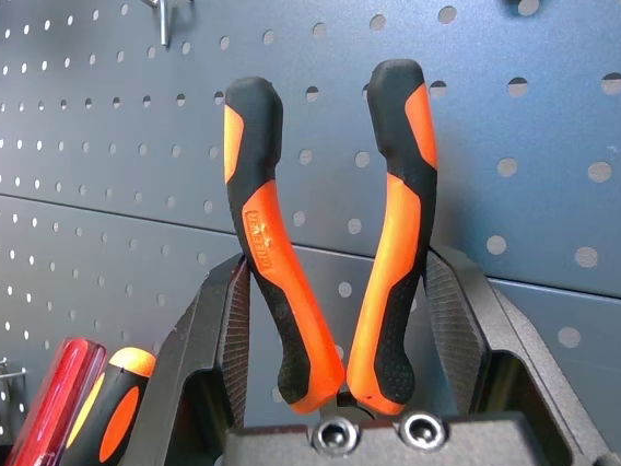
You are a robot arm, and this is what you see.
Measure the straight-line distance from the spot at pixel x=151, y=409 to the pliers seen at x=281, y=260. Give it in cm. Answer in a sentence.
I'd say 5.7 centimetres.

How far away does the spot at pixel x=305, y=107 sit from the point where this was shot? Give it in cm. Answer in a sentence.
I'd say 19.4 centimetres.

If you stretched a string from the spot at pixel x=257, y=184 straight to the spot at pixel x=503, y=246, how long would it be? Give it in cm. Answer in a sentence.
It comes to 8.9 centimetres.

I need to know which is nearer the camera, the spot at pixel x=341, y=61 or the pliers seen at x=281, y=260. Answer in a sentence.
The pliers seen at x=281, y=260 are in front.

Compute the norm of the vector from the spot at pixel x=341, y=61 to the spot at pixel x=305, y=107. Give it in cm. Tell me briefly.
2.5 centimetres

